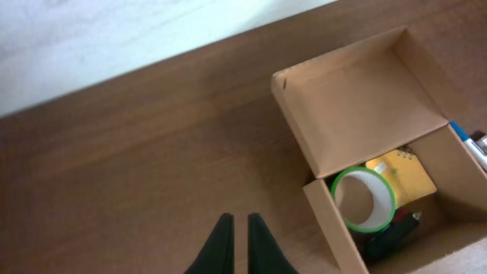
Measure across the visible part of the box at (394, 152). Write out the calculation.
Physical span ≈ 19.4 cm
Opposite edges: (315, 180), (454, 132)
Span in the image = √((454 − 315)² + (180 − 132)²) = 147 px
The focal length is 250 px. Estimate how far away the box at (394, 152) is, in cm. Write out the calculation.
Depth = focal length × physical span / span in the image = 250 × 19.4 / 147 = 33.0 cm
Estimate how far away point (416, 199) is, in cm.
38.7
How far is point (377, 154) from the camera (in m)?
0.315
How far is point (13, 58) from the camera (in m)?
0.373
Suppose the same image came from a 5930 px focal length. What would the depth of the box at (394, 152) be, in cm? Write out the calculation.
Depth = focal length × physical span / span in the image = 5930 × 19.4 / 147 = 782.6 cm
